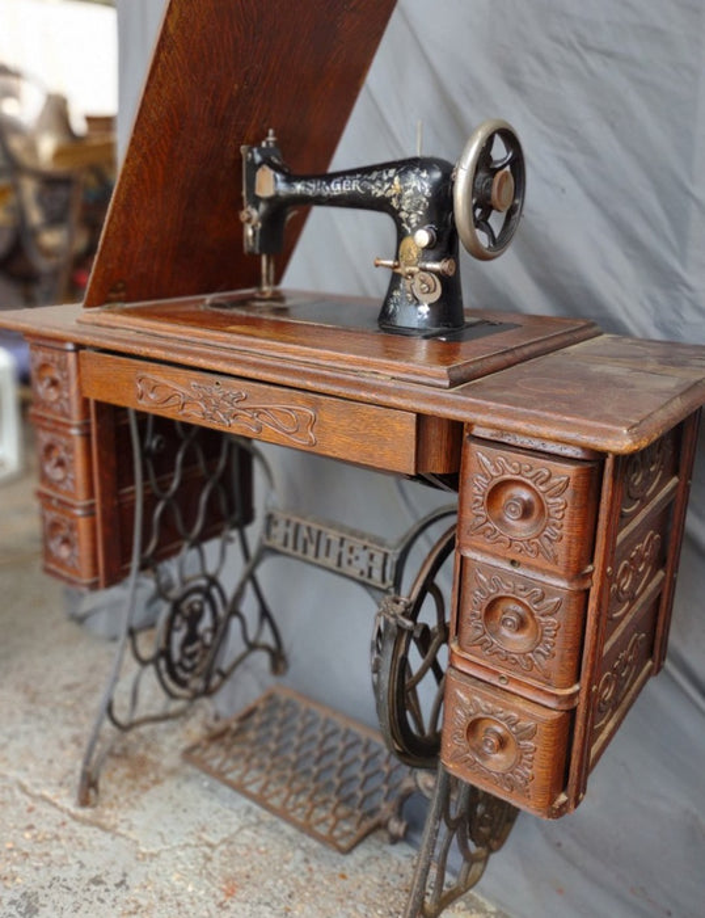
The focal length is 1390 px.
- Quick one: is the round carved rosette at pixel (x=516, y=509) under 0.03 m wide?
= no
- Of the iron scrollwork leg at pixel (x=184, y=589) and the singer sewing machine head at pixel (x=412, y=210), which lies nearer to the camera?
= singer sewing machine head
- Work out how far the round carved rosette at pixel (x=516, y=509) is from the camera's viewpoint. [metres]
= 1.34
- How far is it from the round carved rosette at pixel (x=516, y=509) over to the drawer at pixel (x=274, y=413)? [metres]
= 0.31
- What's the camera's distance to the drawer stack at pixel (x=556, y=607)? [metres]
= 1.34
